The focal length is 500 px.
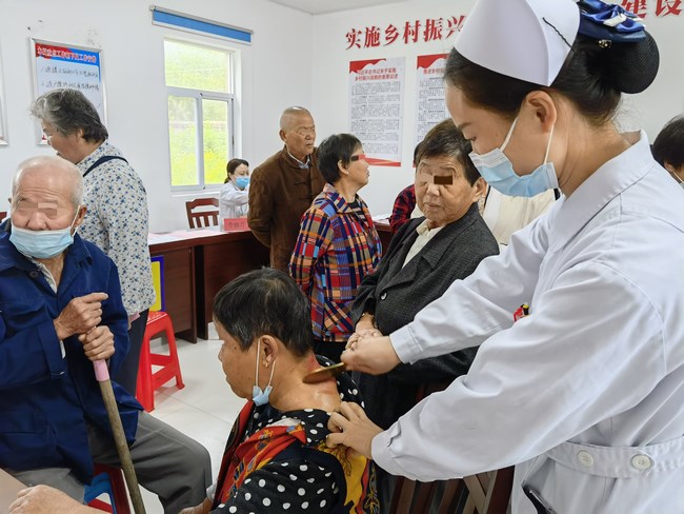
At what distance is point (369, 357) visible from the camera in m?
1.12

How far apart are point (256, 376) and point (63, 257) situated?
31.7 inches

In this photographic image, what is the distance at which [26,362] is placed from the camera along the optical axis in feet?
4.26

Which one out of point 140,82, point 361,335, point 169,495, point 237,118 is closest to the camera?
point 361,335

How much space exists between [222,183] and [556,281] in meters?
5.58

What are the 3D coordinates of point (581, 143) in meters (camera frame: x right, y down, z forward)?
(0.38, -0.18, 0.79)

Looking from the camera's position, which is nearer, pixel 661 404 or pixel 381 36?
pixel 661 404

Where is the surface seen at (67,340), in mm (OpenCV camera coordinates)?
(-800, 244, 1469)

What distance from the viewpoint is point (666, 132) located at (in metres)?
1.95

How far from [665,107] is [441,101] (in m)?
2.13

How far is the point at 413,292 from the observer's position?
1497 millimetres

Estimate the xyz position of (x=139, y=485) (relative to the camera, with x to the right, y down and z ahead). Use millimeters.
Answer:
(-665, 748, 1651)

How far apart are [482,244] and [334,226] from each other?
0.85 meters

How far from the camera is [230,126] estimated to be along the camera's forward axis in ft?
19.2

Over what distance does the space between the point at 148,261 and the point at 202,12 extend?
401cm

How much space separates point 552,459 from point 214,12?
222 inches

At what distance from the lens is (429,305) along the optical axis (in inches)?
45.8

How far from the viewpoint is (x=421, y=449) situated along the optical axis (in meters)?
0.80

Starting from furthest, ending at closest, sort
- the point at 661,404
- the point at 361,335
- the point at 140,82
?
the point at 140,82 > the point at 361,335 > the point at 661,404

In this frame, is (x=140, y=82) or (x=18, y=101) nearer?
(x=18, y=101)

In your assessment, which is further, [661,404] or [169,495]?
[169,495]

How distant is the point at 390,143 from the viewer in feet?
19.8

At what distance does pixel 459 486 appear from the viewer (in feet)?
3.57
